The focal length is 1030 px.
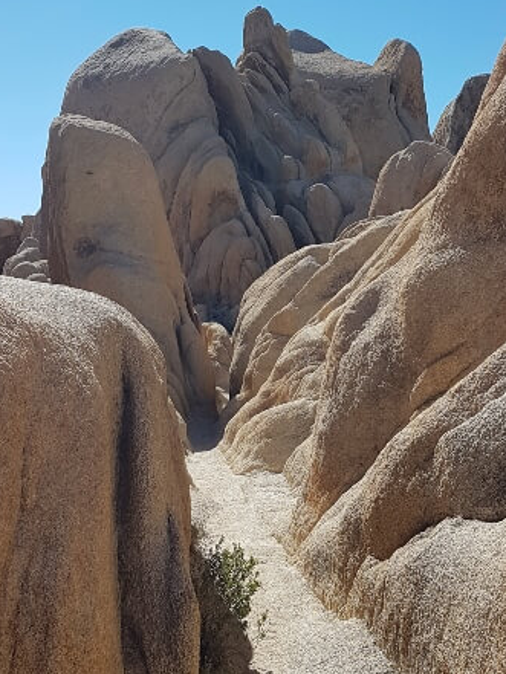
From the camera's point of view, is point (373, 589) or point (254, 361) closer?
point (373, 589)

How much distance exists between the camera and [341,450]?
8.47 m

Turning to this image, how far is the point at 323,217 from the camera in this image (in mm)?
31624

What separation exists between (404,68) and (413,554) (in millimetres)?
46792

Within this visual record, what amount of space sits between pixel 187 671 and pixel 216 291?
23.3 metres

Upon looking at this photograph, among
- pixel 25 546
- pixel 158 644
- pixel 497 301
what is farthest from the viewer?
pixel 497 301

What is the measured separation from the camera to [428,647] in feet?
18.7

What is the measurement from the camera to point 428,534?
6342 mm

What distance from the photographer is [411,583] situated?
6.14 metres

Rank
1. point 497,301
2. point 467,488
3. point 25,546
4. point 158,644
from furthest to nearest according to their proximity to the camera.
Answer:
point 497,301 > point 467,488 > point 158,644 > point 25,546

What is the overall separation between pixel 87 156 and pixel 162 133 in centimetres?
1196

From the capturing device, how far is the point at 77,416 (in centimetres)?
457

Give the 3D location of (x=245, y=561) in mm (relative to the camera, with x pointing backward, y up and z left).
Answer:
(-8060, -1697, 55)

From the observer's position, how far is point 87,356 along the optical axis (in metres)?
4.96

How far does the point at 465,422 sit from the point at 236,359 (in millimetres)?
13001

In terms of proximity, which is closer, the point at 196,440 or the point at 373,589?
the point at 373,589

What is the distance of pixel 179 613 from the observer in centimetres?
511

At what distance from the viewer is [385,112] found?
4804cm

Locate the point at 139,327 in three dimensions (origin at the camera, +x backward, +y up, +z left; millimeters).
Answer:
(-6257, 62, 683)

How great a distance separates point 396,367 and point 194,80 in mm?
23337

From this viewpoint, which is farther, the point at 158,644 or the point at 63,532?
the point at 158,644

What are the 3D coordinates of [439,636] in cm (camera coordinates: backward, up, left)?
(-562, -157, -99)

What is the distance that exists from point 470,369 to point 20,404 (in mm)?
4091
